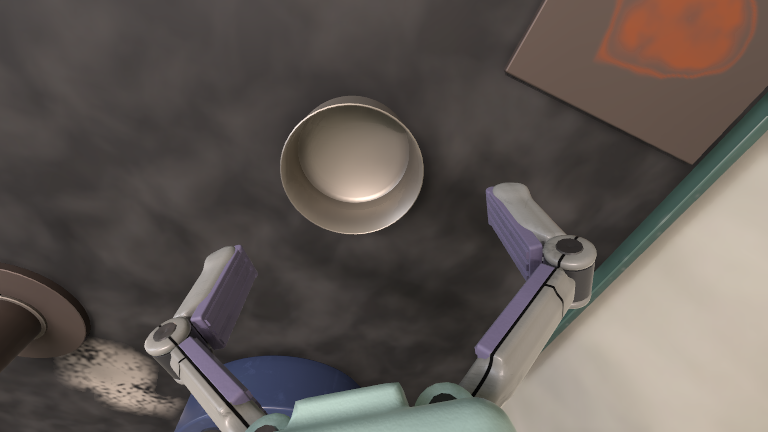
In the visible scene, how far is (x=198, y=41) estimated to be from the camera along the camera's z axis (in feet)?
0.539

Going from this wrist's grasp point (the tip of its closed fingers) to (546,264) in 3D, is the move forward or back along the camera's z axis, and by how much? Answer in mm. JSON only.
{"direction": "back", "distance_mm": 41}

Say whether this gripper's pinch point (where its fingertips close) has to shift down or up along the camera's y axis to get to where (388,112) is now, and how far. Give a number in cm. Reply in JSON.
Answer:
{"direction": "up", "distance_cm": 5.4}

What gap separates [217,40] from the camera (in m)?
0.164

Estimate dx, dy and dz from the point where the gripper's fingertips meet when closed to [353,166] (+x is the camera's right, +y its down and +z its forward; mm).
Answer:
(-11, -35, 73)

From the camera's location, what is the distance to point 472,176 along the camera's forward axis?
211 millimetres

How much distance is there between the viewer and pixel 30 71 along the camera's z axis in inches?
6.59

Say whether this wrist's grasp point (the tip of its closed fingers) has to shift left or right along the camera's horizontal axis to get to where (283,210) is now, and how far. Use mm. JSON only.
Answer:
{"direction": "left", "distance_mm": 57}

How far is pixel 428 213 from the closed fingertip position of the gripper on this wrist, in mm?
101

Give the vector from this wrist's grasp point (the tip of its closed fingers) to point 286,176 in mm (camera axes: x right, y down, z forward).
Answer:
(-43, -26, 45)

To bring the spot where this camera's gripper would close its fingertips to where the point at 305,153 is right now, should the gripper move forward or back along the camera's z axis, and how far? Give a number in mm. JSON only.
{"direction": "forward", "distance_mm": 67}

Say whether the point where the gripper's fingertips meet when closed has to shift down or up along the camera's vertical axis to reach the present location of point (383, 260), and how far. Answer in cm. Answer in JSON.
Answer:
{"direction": "down", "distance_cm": 2.6}

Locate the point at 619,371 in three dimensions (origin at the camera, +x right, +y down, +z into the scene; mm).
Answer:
(169, 112, 243)

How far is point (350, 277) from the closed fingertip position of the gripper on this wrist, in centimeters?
12.8

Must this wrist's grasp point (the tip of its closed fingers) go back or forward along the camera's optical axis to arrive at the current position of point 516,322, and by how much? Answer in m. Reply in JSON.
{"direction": "back", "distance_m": 0.057}

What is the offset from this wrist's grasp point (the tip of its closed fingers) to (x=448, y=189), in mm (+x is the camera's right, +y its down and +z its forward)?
(48, -23, 85)

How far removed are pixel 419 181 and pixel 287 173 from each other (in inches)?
2.71

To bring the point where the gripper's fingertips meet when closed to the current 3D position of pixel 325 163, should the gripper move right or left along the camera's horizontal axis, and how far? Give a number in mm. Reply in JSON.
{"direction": "left", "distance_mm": 27}

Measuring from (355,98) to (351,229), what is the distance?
2.77 inches

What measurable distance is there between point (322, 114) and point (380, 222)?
0.221 ft
